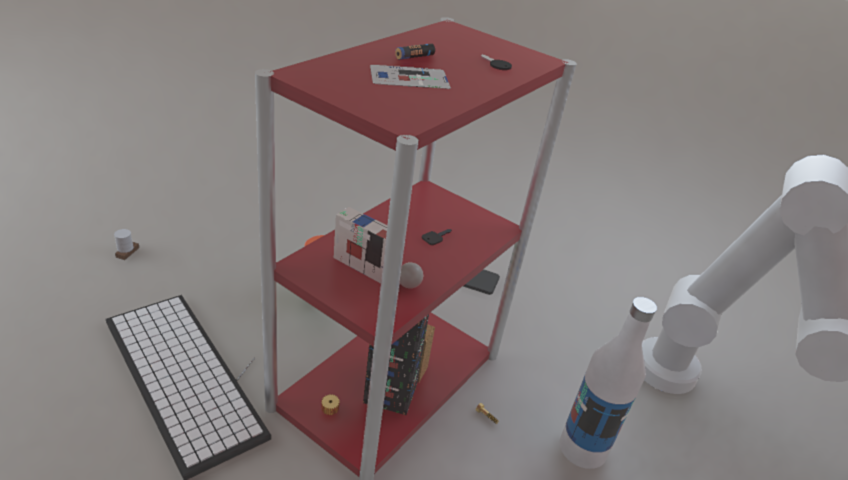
Estimate how far the card at (409, 76) lies from the spot at (460, 243) in the physical scene. In millimetres, please. A rough figure will do. Answer: 290 mm.
Figure out whether the gear at (330, 404) or the card at (409, 76) is nearer the camera. Answer: The card.
What distance is there between the gear at (330, 404) and the bottle at (607, 391), in millimetres? A rough figure will do. Answer: 408 mm.
The box at (360, 242) is how far from the spot at (458, 83), in millimetres? A rough figure will do. Answer: 237 mm.
For the box at (360, 242) and the spot at (804, 94), which is farther from the camera? Answer: The spot at (804, 94).
Quick check: how far is the spot at (395, 89) from the spot at (804, 94), in millimetres? A rough figure will do. Answer: 2434 mm.
